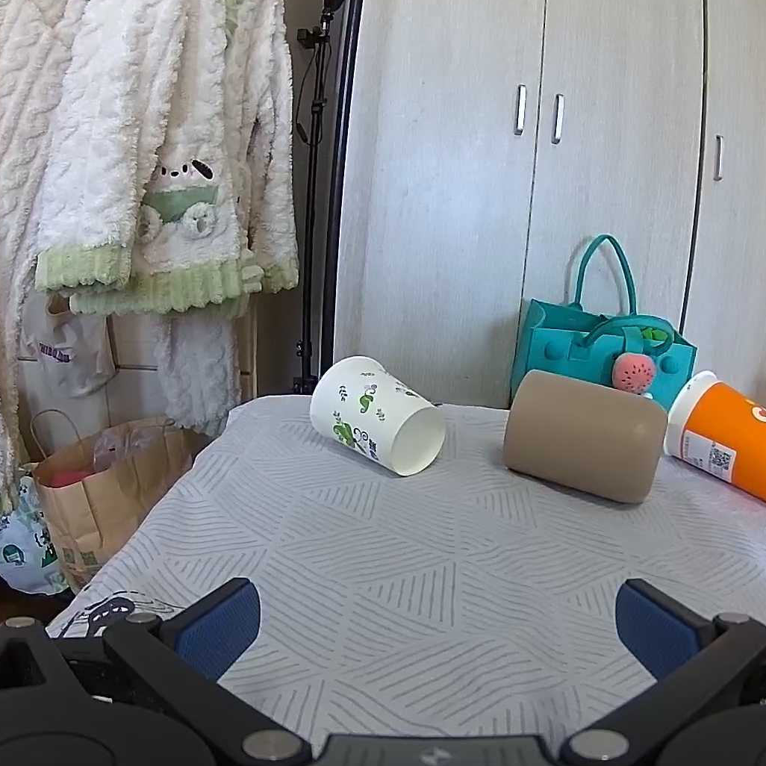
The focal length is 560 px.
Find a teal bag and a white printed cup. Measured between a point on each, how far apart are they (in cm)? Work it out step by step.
Teal bag: at (567, 341), depth ~ 84.0 cm
White printed cup: at (364, 408), depth ~ 37.7 cm
Difference across the image ~ 29.6 cm
Depth difference = 84.0 - 37.7 = 46.3 cm
Distance = sqrt(difference across the image**2 + depth difference**2) = sqrt(29.6**2 + 46.3**2) = 55.0 cm
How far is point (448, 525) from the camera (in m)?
0.329
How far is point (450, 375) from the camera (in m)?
1.055
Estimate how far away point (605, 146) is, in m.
0.904
